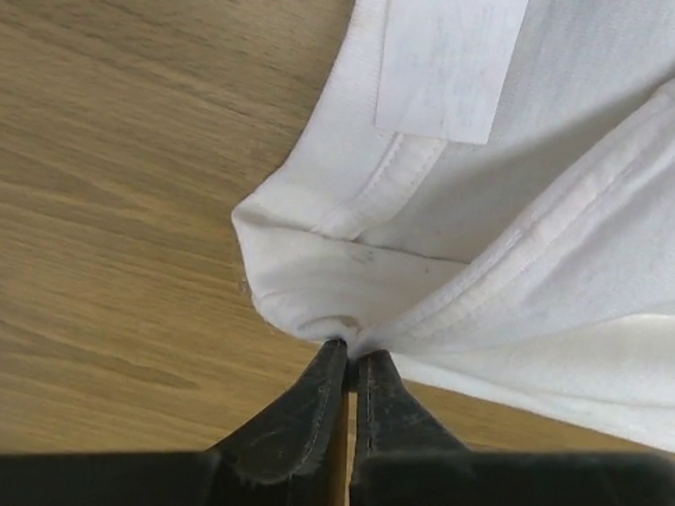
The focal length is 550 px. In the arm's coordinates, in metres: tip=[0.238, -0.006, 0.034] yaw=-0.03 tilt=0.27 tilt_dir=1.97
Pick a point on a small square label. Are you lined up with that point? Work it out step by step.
Small square label: at (453, 30)
Where the gripper would land: (362, 328)
Offset right in the image ≈ 0.021 m
Offset up in the image ≈ 0.078 m
Image right, in the arm's axes = (cos(yaw), sin(yaw)) = (cos(-0.03), sin(-0.03)) = (1.000, -0.030)
Image up, in the arm's axes = (-sin(yaw), cos(yaw)) = (0.030, 1.000)
Move = offset right · image right + offset up · image up = 0.021 · (1.000, -0.030) + 0.078 · (0.030, 1.000) = (0.023, 0.077) m
Target = tip + move = (0.238, -0.006) + (0.023, 0.077) = (0.261, 0.071) m
Length of the move = √(0.023² + 0.077²) = 0.080 m
Lined up (within 0.02 m)? 0.080 ≥ 0.02, so no
